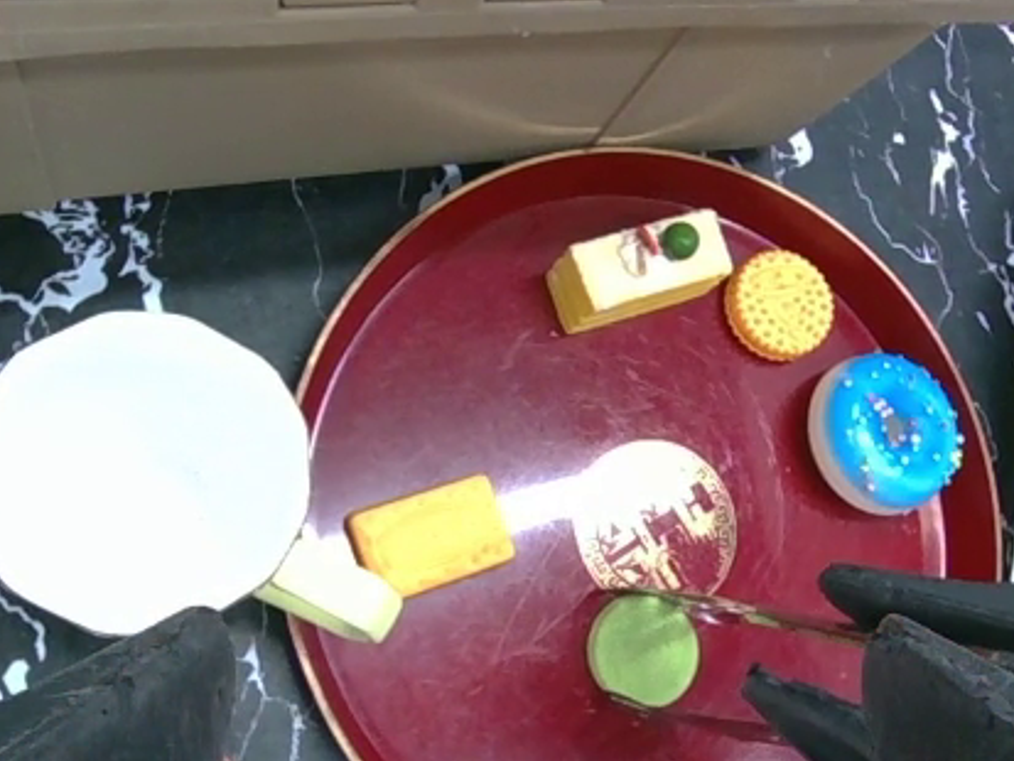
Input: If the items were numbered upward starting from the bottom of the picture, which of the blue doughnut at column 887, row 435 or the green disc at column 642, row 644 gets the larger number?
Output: the blue doughnut
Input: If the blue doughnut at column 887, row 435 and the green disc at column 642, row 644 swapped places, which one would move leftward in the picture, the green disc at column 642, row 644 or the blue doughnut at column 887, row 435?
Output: the blue doughnut
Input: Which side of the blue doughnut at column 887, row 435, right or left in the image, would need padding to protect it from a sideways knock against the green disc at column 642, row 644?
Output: left
